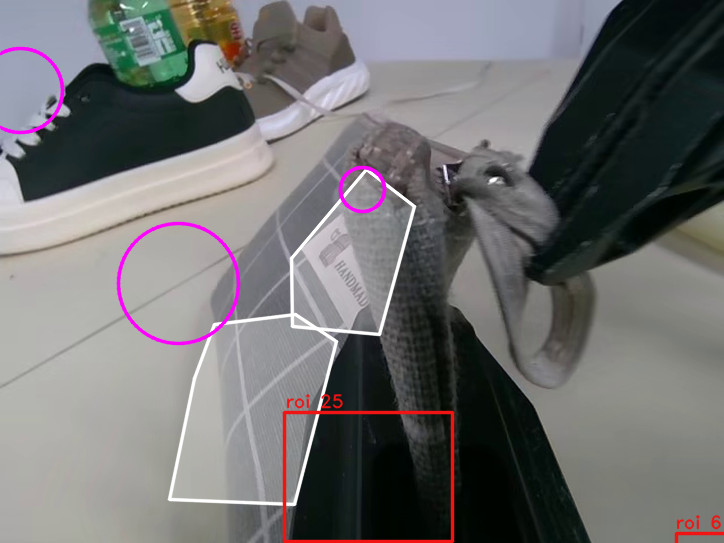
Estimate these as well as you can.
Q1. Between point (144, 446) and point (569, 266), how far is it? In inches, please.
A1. About 6.2 in.

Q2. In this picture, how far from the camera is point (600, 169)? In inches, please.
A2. The depth is 2.5 in.

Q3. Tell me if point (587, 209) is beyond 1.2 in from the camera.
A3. Yes.

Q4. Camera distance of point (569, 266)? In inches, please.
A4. Looks like 2.5 in.

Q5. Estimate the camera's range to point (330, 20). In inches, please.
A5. 20.7 in or so.

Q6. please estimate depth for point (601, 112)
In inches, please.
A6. It's roughly 2.6 in from the lens.

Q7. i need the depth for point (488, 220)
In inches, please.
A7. 2.6 in or so.

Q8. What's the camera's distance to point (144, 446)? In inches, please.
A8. The depth is 6.3 in.

